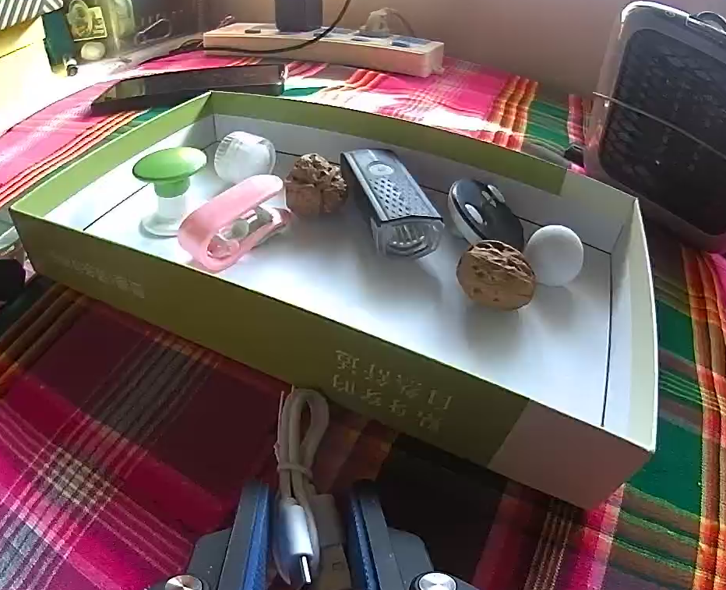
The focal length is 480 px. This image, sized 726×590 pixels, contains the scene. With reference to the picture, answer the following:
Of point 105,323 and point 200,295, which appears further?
point 105,323

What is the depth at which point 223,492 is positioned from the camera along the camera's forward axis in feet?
0.40

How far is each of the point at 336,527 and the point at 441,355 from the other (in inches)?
2.99

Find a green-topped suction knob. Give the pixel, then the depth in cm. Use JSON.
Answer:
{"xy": [168, 182], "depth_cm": 18.7}

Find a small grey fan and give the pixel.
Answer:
(692, 131)

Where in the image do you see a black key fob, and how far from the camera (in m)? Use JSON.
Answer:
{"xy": [484, 213], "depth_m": 0.199}

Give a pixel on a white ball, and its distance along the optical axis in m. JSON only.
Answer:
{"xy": [556, 253], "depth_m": 0.187}

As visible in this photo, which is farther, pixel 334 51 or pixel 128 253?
pixel 334 51

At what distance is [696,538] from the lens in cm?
11.8

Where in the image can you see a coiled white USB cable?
(297, 468)

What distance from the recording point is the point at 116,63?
0.50 m

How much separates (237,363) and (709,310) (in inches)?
9.11

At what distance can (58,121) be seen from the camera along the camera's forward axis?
0.34 metres

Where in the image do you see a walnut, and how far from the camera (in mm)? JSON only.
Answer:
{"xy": [314, 185], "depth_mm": 200}

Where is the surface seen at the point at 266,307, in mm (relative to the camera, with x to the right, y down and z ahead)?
(-26, 3, 128)

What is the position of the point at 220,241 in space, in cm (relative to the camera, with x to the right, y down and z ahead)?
(-5.6, -2.2, 18.3)

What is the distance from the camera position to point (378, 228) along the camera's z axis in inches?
7.30

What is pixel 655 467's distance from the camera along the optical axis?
13.8 centimetres

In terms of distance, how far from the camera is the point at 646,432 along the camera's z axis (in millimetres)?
108

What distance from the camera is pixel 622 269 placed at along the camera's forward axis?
0.636 ft

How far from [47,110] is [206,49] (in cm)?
19.2

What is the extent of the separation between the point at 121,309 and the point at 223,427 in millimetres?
67

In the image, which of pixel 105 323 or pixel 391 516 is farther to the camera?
pixel 105 323
